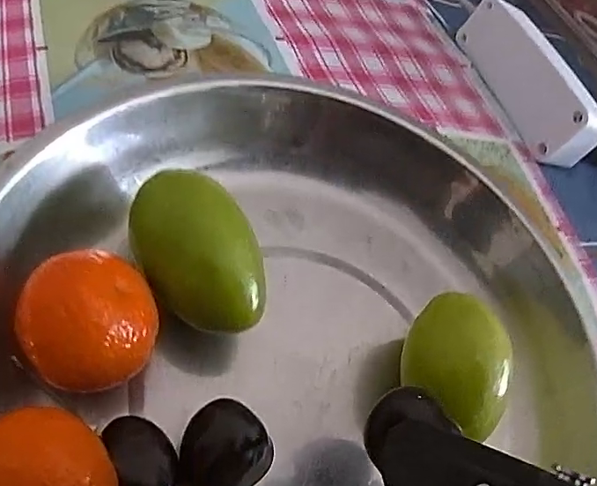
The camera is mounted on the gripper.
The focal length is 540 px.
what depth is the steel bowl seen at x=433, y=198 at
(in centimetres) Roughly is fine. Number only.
22
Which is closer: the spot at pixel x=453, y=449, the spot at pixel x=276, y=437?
spot at pixel x=453, y=449
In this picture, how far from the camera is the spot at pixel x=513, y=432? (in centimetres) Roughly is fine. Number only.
19
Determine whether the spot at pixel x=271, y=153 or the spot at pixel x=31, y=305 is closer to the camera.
spot at pixel x=31, y=305
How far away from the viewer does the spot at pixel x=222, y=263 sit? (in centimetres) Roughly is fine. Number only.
15
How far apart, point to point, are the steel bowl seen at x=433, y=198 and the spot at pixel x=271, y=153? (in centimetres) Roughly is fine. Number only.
7
